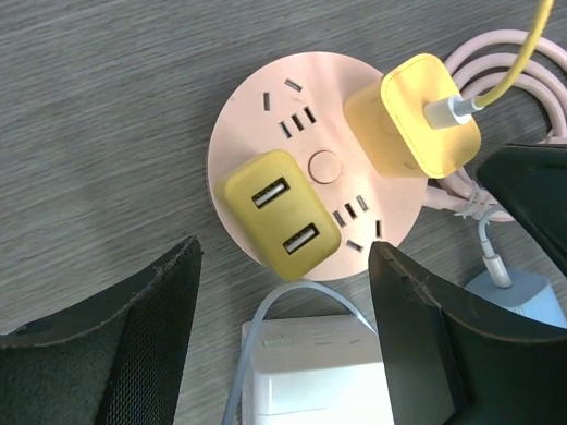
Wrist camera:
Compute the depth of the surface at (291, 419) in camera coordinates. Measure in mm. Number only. 158
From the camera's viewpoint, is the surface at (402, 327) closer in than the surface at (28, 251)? Yep.
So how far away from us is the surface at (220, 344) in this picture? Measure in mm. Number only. 211
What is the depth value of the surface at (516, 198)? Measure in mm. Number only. 130
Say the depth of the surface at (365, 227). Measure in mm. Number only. 188
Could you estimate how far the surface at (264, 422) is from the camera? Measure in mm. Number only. 157
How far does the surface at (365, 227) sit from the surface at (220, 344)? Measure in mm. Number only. 91
